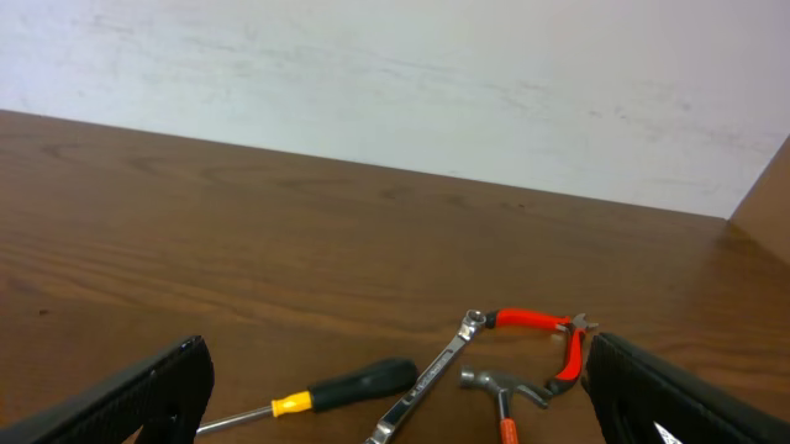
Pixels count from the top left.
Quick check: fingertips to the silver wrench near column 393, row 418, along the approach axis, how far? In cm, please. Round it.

11 cm

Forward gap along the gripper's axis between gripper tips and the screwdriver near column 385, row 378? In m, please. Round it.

0.13 m

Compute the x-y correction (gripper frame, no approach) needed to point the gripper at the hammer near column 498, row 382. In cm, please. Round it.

right by 8 cm / down by 16 cm

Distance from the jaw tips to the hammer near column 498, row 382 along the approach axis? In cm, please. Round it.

14 cm

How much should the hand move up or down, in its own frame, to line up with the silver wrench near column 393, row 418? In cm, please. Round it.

down by 15 cm

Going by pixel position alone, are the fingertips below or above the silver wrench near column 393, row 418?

above

